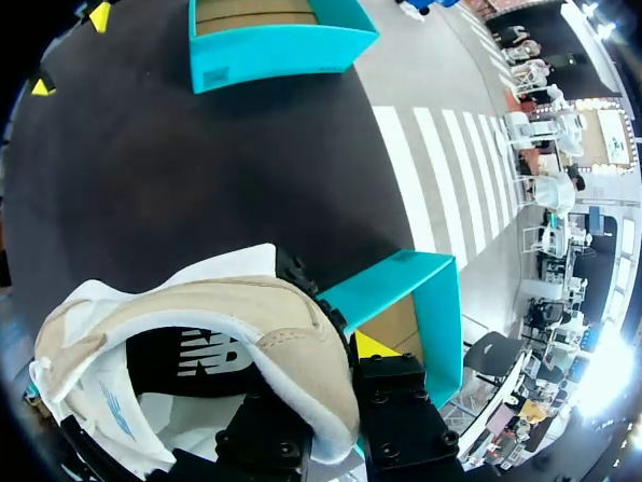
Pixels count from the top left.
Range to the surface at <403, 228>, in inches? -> About 18.1 inches
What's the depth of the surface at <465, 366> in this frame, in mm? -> About 1164 millimetres
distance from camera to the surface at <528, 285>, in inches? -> About 102.1 inches
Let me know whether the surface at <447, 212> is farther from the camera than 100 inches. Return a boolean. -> False
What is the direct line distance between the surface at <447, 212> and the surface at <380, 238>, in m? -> About 1.536 metres
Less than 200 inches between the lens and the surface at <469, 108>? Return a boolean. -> True
